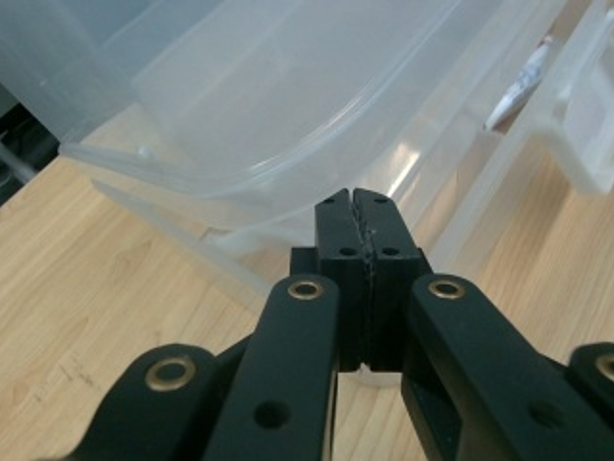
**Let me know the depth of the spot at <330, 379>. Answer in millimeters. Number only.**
58

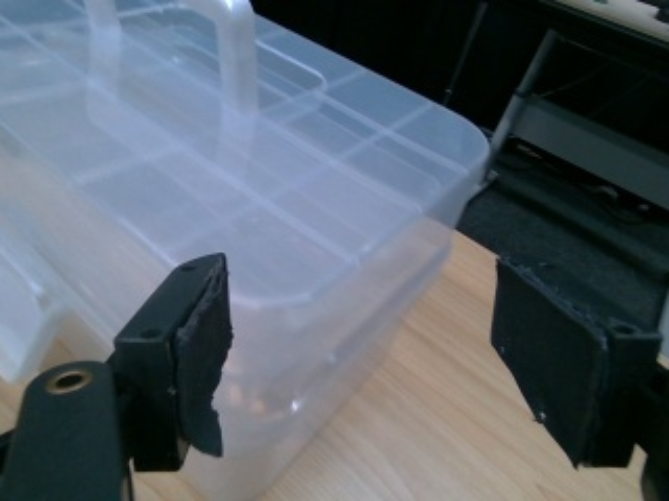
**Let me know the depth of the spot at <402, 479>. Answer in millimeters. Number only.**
278

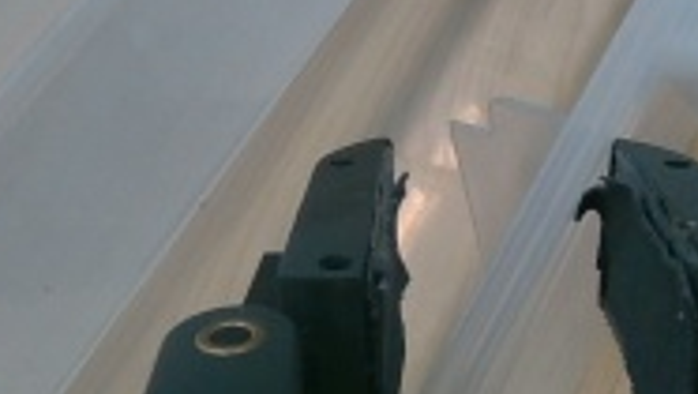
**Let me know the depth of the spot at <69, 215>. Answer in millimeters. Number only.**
246

